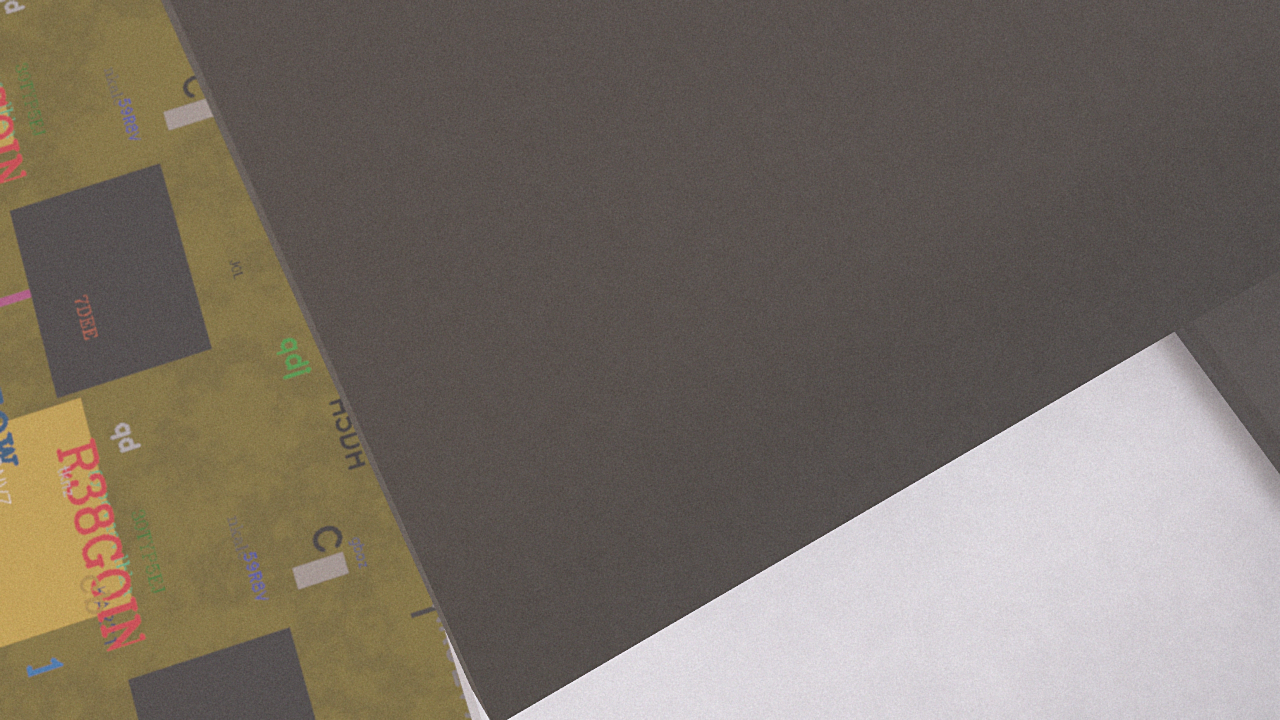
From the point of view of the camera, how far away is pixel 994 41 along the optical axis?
1.250 feet

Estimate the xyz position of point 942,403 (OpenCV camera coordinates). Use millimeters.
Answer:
(51, 7, 486)

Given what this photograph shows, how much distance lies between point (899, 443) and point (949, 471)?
12.1cm

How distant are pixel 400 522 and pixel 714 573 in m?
0.095

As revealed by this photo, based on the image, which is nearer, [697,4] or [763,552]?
[697,4]

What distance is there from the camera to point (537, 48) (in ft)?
1.050

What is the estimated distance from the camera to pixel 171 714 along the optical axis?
51.47 inches

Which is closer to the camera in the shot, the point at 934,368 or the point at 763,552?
the point at 934,368

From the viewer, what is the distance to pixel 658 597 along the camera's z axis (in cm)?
49.1

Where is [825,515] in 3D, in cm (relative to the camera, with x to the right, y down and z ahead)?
(3.2, 2.7, 50.2)

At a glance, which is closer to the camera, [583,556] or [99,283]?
[583,556]

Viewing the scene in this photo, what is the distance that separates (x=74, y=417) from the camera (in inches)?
53.91

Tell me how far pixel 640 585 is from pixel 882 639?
0.127 meters

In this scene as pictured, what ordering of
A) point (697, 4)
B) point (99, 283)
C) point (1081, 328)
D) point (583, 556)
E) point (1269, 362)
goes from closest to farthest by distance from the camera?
point (697, 4), point (583, 556), point (1081, 328), point (1269, 362), point (99, 283)

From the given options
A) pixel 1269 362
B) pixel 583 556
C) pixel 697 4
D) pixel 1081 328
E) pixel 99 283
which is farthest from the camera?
pixel 99 283

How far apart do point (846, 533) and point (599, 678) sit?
60 millimetres

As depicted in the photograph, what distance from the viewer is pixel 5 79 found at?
4.743 ft

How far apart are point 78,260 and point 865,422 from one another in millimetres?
979

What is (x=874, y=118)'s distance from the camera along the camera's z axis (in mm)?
381

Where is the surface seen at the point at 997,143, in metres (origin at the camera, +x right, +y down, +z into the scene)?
(0.050, -0.030, 0.409)

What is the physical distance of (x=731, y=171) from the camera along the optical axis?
371 mm

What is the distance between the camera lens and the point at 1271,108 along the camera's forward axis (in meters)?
0.454

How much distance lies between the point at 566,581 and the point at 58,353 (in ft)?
3.149
